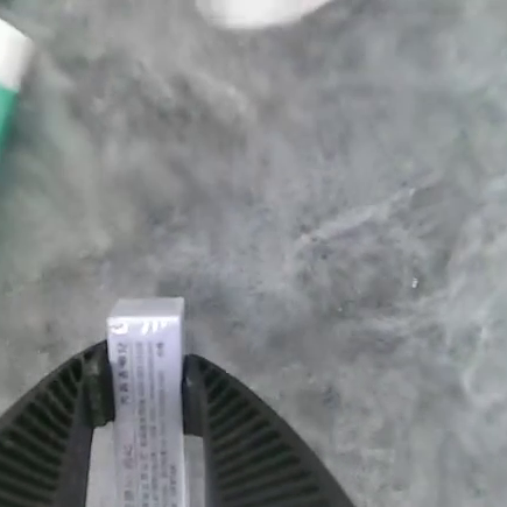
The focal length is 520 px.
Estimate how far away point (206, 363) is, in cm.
12.6
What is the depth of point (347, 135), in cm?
14.2
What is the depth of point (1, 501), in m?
0.084
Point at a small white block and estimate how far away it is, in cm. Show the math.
Position in the image: (146, 443)
Edges: (114, 428), (182, 428)
Apparent size = 182 − 114 = 68 px
Actual size ≈ 1.6 cm
Distance from the camera = focal length × actual size / apparent size = 520 × 1.6 / 68 = 12.2 cm
